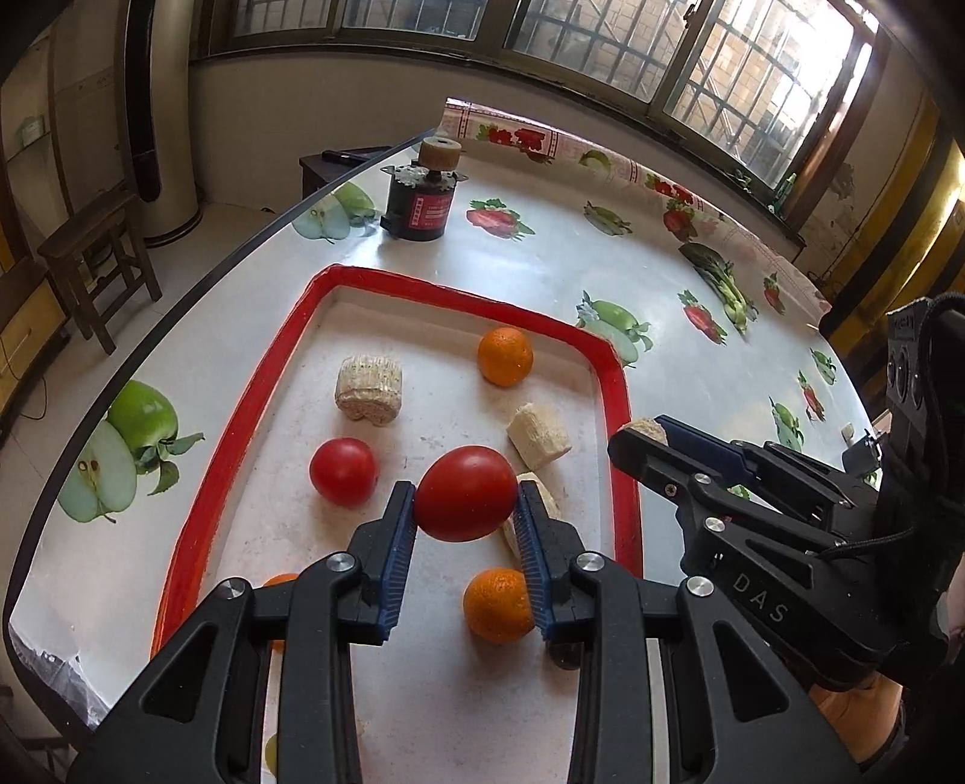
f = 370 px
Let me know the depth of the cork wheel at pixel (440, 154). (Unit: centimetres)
Around 25.3 centimetres.
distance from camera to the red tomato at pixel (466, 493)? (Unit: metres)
Around 0.105 metres.
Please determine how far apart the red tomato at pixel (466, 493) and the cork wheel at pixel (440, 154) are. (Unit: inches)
Around 10.5 inches.
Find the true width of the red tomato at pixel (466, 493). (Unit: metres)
Around 0.031 metres.
